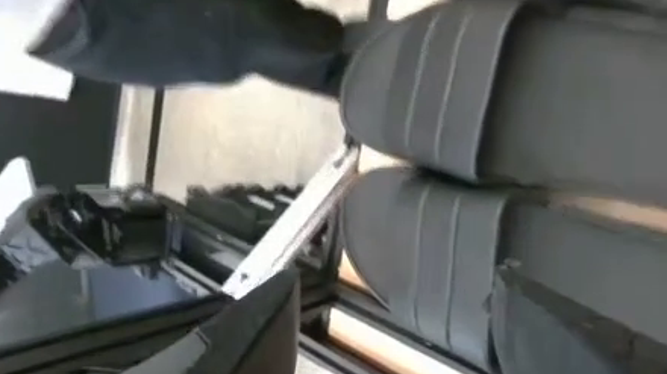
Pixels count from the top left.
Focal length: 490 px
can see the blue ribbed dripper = nope
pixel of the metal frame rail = 284,239
